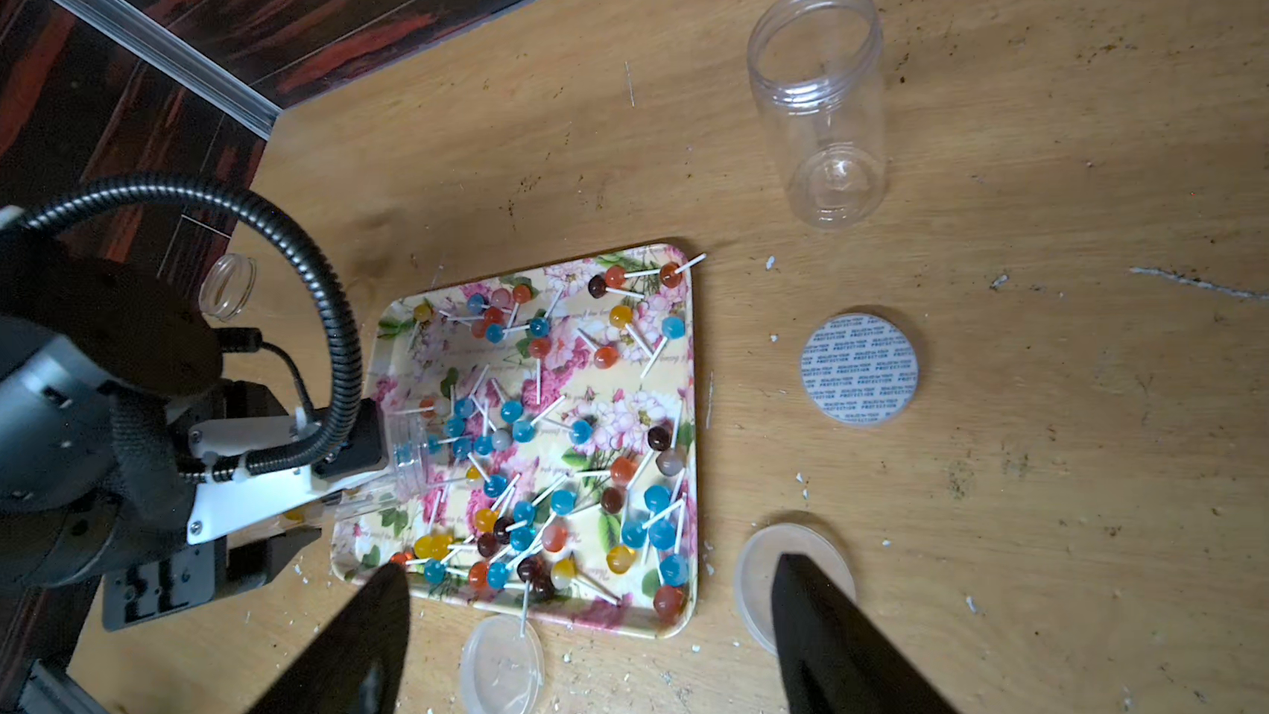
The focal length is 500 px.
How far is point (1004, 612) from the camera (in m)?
0.206
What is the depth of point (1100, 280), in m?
0.226
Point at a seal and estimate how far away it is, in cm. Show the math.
Pixel: (860, 367)
Edge pixels: (820, 409), (899, 330)
Size in the image = √((899 − 820)² + (409 − 330)²) = 112 px
Real size ≈ 5.4 cm
Distance = focal length × real size / size in the image = 500 × 5.4 / 112 = 24.1 cm
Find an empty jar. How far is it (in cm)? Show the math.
Pixel: (820, 121)
Edge pixels: (757, 107), (884, 103)
Size in the image = √((884 − 757)² + (107 − 103)²) = 127 px
Real size ≈ 5.6 cm
Distance = focal length × real size / size in the image = 500 × 5.6 / 127 = 22.0 cm
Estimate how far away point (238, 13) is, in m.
0.645
